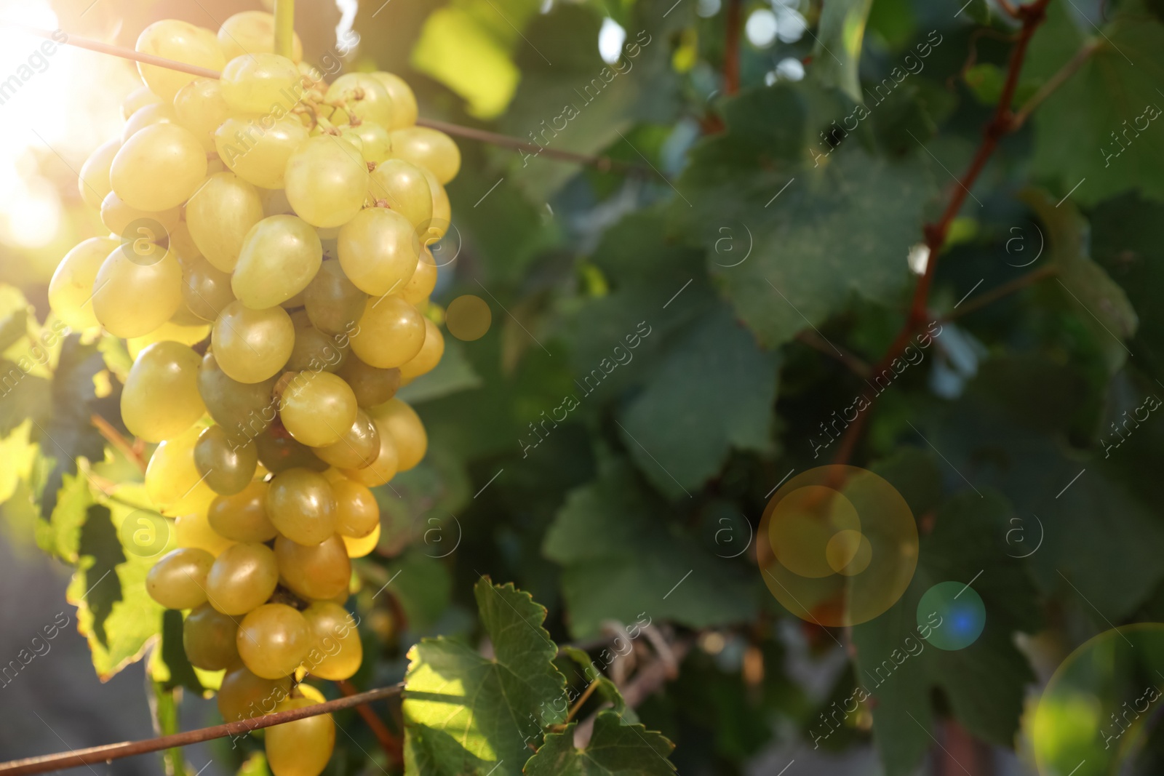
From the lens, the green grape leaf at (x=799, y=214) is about 0.33 metres away.
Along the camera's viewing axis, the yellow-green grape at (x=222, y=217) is 0.20 metres out.
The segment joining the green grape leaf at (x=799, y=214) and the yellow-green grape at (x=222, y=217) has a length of 0.20 metres.
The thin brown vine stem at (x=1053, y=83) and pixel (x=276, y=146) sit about 0.27 metres from each other.
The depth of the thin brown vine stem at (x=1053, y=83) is 0.33 metres.
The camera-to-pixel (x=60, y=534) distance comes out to 0.26 metres.
